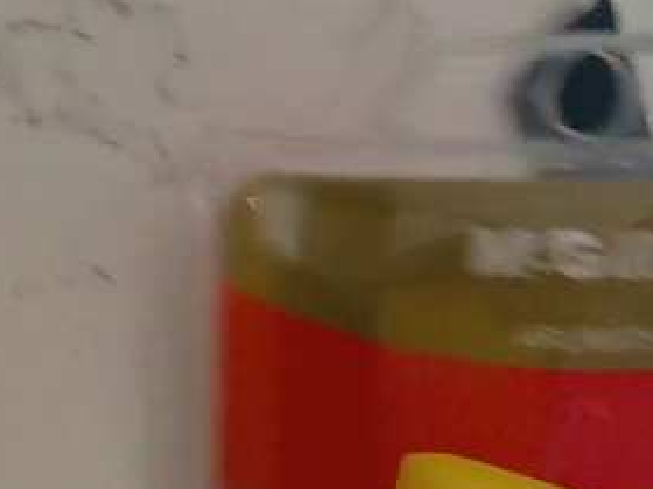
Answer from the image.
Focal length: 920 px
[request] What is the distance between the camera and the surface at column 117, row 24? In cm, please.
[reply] 9.8 cm
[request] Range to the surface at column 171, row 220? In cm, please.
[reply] 10.8 cm
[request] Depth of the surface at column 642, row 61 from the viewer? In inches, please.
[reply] 6.7 in
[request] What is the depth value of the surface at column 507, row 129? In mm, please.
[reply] 148 mm
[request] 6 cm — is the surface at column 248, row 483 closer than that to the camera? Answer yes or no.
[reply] no
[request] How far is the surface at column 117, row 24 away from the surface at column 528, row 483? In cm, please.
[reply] 6.2 cm
